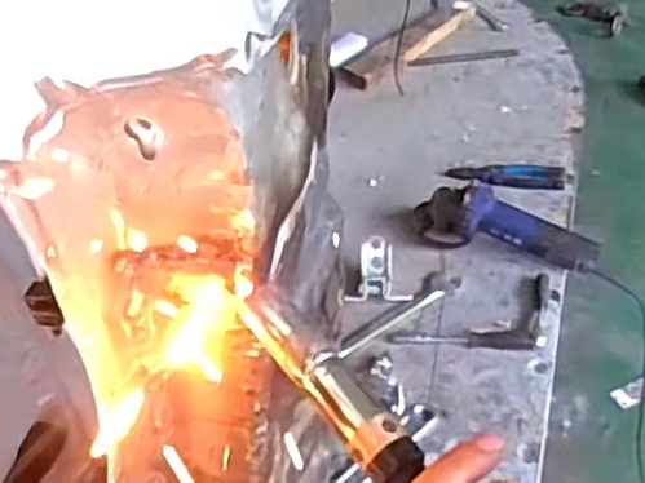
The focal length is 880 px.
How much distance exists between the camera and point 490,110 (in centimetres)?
180.0

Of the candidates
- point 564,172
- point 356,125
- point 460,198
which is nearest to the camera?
point 460,198

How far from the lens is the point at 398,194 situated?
1.559 meters

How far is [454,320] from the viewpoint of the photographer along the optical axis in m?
1.332

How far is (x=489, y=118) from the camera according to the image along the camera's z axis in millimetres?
1774

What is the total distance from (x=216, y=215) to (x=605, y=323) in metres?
1.731

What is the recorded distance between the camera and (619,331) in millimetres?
1945

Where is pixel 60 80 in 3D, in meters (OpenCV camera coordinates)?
(-0.105, -0.065, 0.350)

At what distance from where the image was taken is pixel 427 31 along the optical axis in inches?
78.79

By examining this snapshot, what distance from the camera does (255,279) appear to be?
16.36 inches

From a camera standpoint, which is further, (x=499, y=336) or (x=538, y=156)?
(x=538, y=156)

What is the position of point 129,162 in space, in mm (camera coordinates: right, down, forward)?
(-86, -35, 390)

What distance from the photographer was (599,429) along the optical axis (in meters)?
1.821

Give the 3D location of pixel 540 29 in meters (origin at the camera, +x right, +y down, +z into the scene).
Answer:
(0.513, -0.499, 2.085)

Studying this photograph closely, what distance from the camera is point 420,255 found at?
1.422 meters

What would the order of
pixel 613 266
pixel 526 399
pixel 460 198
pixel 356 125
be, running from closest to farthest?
pixel 526 399 < pixel 460 198 < pixel 356 125 < pixel 613 266

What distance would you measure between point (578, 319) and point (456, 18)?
0.750 metres

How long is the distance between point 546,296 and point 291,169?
99.7cm

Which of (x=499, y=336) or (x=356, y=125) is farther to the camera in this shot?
(x=356, y=125)

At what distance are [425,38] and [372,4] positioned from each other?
144mm

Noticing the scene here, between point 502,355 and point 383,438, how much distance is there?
936 mm

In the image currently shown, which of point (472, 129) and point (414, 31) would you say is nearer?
point (472, 129)

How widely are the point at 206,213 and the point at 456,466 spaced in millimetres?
158
